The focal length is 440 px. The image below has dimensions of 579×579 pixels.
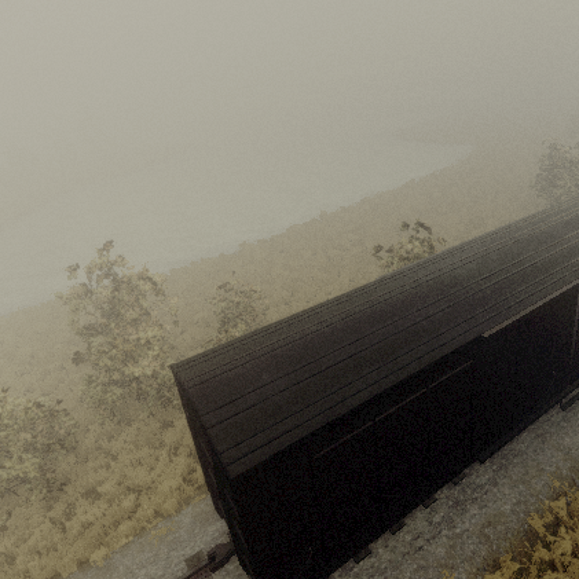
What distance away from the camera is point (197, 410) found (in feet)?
26.4

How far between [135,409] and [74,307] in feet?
14.0

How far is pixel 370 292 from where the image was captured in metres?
10.9

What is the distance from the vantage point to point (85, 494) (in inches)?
571

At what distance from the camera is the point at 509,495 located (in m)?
11.0

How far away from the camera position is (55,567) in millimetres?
12369

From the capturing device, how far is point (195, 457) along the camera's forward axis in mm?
14912

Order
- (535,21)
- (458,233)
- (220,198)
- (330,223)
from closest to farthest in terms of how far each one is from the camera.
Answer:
(458,233) < (330,223) < (220,198) < (535,21)

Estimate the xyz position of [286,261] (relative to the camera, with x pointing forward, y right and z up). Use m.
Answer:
(26.52, -0.06, 1.76)

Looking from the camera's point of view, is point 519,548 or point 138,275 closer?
point 519,548

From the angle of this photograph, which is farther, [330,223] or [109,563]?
[330,223]

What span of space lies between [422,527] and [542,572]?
2723mm

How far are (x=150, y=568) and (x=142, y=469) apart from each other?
11.3ft

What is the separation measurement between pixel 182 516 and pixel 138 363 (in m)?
5.18

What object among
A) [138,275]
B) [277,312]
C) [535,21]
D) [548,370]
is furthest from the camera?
[535,21]

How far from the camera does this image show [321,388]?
8.11 meters

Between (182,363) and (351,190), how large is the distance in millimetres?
33814

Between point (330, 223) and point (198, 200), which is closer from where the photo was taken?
point (330, 223)
